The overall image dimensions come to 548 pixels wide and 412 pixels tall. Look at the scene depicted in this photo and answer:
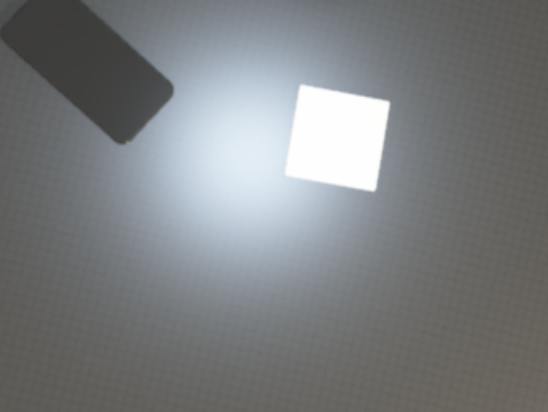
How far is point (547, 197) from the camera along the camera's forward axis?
4.335 ft

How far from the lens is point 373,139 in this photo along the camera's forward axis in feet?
4.296

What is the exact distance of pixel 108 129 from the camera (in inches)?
50.60

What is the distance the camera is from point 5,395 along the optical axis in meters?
1.269

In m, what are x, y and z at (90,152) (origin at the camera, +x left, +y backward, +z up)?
(0.157, -1.291, 0.046)

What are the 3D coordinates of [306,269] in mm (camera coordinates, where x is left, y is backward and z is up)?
(-28, -1298, -55)

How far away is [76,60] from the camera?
128.8 centimetres

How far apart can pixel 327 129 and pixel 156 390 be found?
0.882 feet

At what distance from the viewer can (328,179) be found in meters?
1.303

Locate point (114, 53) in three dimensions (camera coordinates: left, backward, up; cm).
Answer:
(13.6, -129.1, 13.0)

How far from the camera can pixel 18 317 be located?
50.18 inches

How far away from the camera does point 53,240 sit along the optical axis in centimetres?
128.2

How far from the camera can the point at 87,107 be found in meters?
1.285
